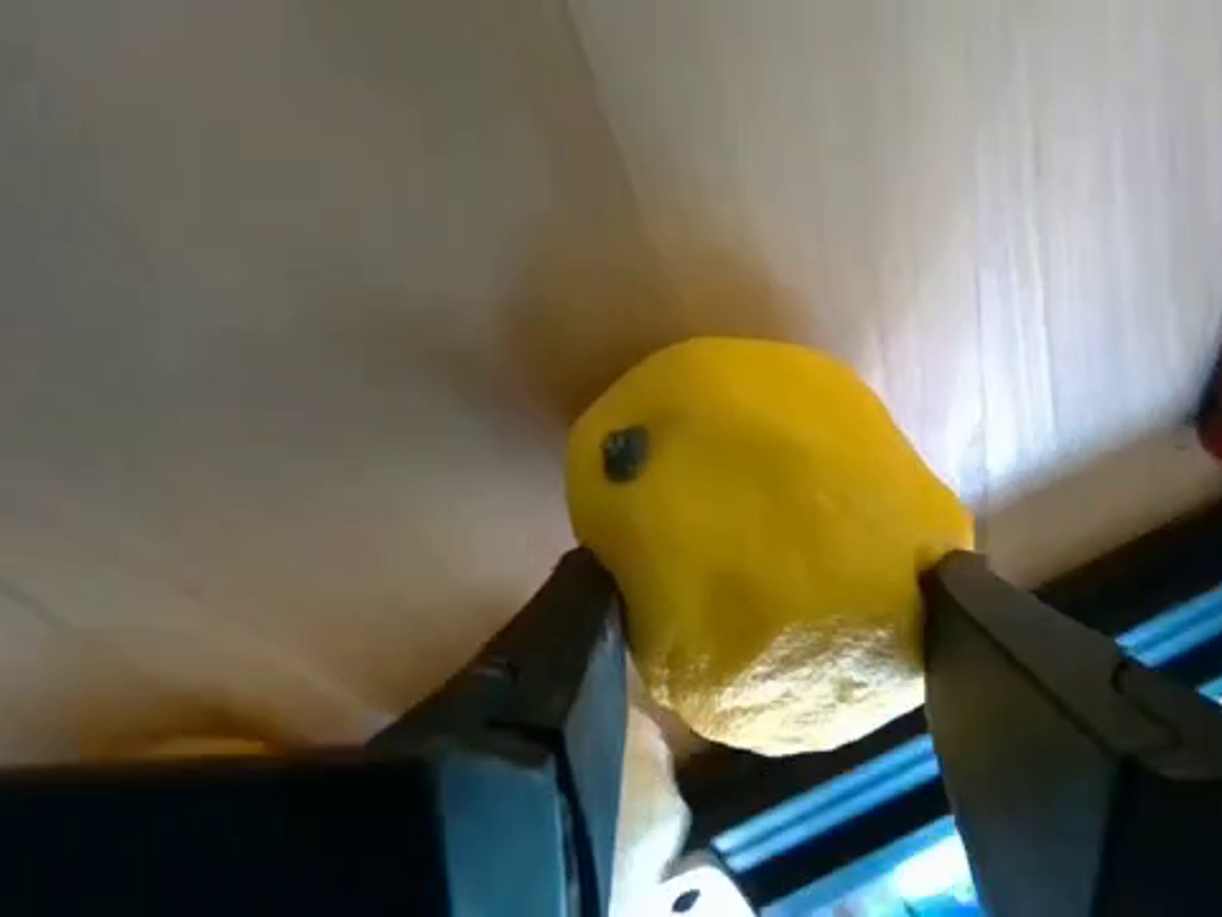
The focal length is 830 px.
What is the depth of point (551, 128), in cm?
9.3
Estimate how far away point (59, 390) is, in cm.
9.2
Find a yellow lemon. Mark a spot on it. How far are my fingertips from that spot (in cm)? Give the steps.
Where the fingertips would meet: pixel (767, 595), depth ≈ 10.9 cm
Yellow lemon: pixel (762, 541), depth ≈ 9.6 cm
Forward = object depth − fingertip depth = 9.6 − 10.9 = -1.3 cm
Right of the fingertips ≈ -0.2 cm
Down from the fingertips ≈ -0.8 cm
Total distance = √(forward² + right² + down²) = √((-1.3)² + (-0.2)² + (-0.8)²) = 1.5 cm
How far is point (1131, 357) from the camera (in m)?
0.153
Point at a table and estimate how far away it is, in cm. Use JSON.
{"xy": [258, 304], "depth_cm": 9.4}
